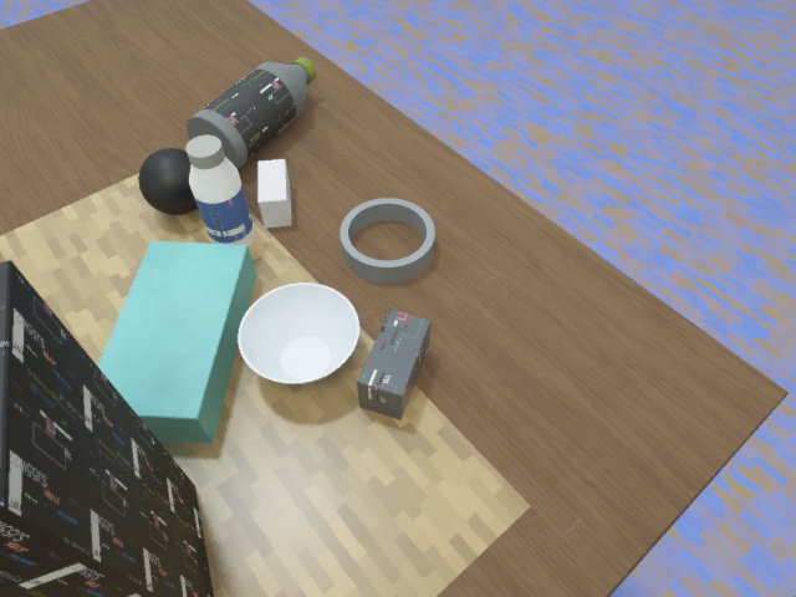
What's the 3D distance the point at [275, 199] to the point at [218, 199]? 64mm
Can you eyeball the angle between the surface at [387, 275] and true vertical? 0 degrees
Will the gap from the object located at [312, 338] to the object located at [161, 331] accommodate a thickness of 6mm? yep
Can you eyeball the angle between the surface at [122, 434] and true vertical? 0 degrees
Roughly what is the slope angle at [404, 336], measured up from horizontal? 0 degrees
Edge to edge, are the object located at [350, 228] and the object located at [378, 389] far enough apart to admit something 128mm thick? nope
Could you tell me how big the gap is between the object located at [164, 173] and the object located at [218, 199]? 19mm
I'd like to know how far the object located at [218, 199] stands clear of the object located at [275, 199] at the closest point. 10mm
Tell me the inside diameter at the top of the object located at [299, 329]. 93mm
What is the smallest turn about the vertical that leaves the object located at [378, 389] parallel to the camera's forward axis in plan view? 19 degrees
